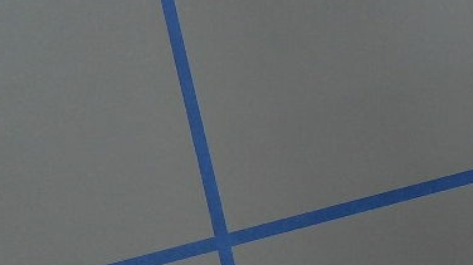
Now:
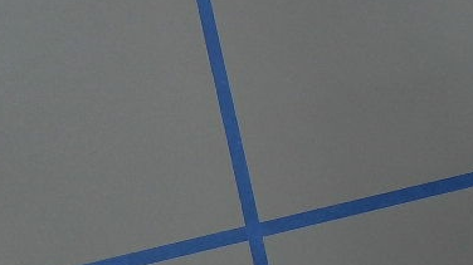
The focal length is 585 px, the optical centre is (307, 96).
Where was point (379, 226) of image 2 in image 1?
[340, 234]
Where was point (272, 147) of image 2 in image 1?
[239, 162]
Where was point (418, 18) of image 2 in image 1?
[373, 38]
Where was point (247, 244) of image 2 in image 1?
[216, 254]
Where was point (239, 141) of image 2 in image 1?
[208, 157]
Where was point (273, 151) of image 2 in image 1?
[240, 166]
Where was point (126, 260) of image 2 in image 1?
out of view
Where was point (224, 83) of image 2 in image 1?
[193, 103]
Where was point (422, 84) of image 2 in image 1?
[378, 100]
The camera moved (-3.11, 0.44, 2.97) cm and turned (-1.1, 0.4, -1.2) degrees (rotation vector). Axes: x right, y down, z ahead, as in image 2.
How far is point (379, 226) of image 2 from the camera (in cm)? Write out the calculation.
Match in image 1: (340, 234)
Lens distortion: small
Corrected for the turn = (340, 234) rotated by (1.1, -0.4, 1.2) degrees = (333, 223)
Disparity in x = 333 - 379 = -46 px
Pixels from centre = 333 - 307 = 26 px
Depth = (focal length · move right - pixels from centre · move ahead) / disparity = (585 · (-3.11) - 26 · 2.97) / (-46) = (-1819.35 - 77.22) / (-46) = -1896.57 / (-46) = 41.2 cm
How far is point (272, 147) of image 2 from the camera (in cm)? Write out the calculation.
Match in image 1: (239, 162)
Lens distortion: small
Corrected for the turn = (239, 162) rotated by (1.1, -0.4, 1.2) degrees = (234, 149)
Disparity in x = 234 - 272 = -38 px
Pixels from centre = 234 - 307 = -73 px
Depth = (focal length · move right - pixels from centre · move ahead) / disparity = (585 · (-3.11) - (-73) · 2.97) / (-38) = (-1819.35 - (-216.81)) / (-38) = -1602.54 / (-38) = 42.2 cm
